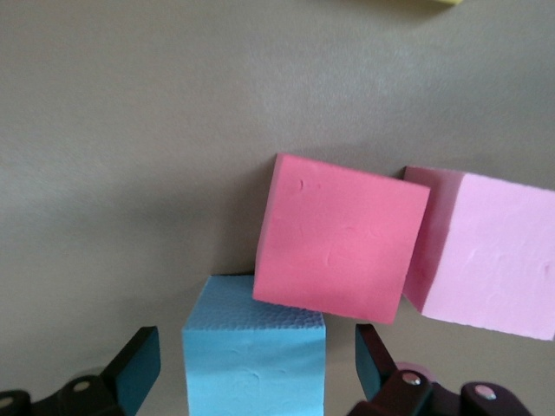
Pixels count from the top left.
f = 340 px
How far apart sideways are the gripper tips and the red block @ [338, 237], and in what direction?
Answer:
The arm's lateral step to align the jaws with the red block @ [338, 237] is 0.033 m right.
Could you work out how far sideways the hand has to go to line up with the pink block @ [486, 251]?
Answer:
The left-right offset of the pink block @ [486, 251] with respect to the end effector is 0.093 m right.
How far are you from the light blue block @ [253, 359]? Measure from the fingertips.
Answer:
Measured at the fingertips, my distance to the light blue block @ [253, 359] is 0.028 m.
